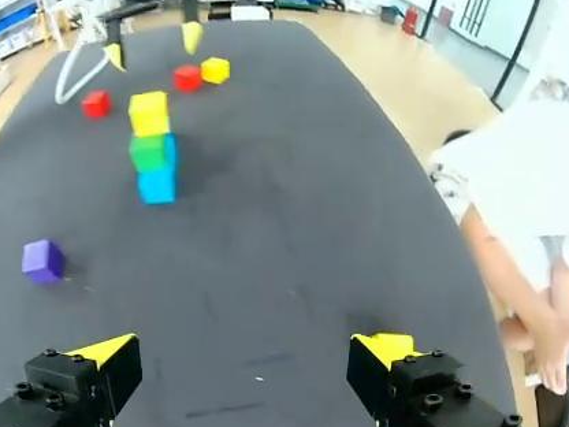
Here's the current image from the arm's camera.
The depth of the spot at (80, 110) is 358 millimetres.
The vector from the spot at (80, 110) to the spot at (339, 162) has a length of 404 millimetres.
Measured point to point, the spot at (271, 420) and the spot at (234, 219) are 182 millimetres apart.
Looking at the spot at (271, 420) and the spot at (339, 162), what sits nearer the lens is the spot at (271, 420).
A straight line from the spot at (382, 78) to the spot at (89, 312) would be 2570 millimetres long.
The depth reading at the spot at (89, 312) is 198 millimetres.
